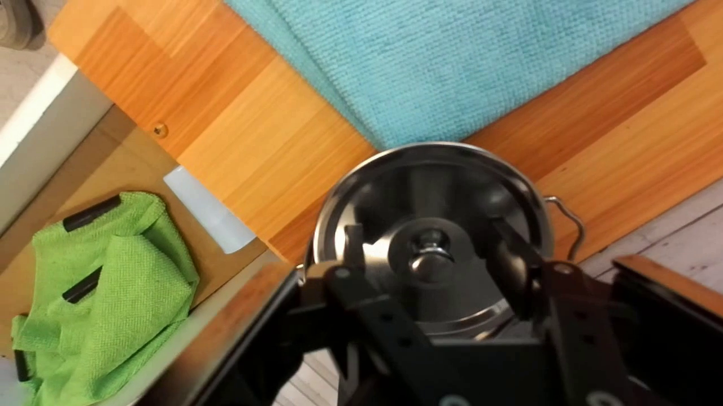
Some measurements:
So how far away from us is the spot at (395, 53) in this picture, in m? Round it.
0.17
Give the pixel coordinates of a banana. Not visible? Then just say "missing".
missing
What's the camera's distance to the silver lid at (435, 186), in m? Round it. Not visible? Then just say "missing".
0.17
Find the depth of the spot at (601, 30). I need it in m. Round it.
0.16
